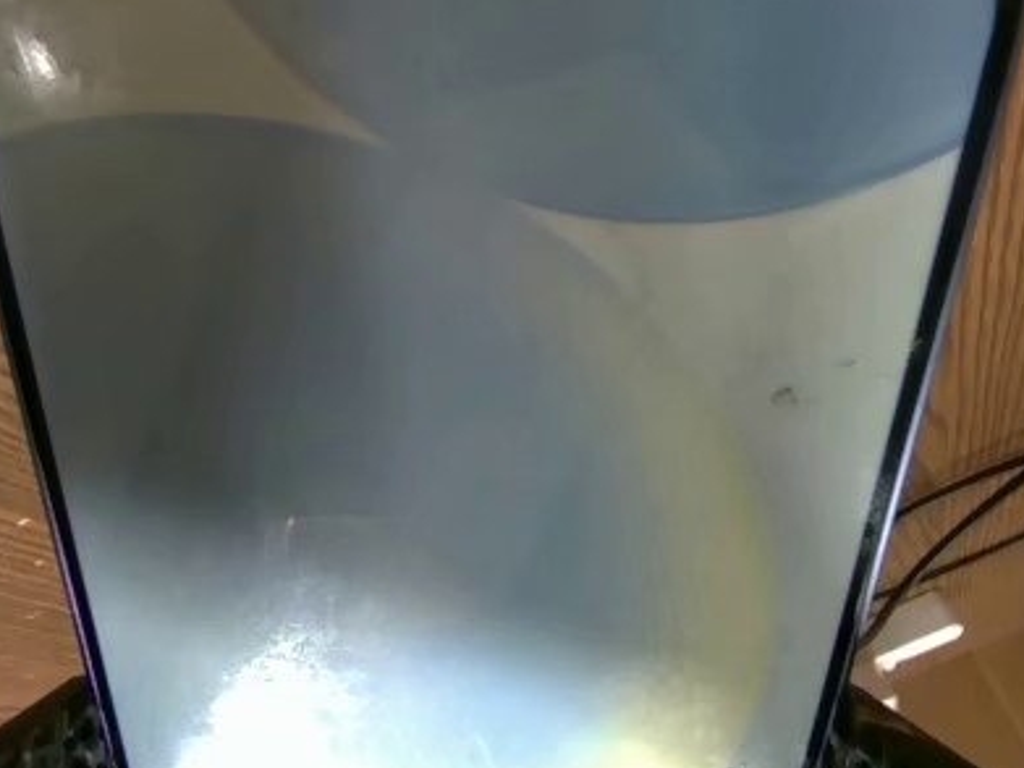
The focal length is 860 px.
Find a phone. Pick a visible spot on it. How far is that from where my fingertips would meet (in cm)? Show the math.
Where the fingertips would meet: at (467, 722), depth ≈ 9.5 cm
Phone: at (477, 224), depth ≈ 6.4 cm
Forward = object depth - fingertip depth = 6.4 - 9.5 = -3.1 cm
Right of the fingertips ≈ 0.1 cm
Down from the fingertips ≈ -4.8 cm
Total distance = √(forward² + right² + down²) = √((-3.1)² + 0.1² + (-4.8)²) = 5.7 cm
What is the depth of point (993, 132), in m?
0.061
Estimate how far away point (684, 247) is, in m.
0.064
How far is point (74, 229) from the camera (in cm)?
6.4
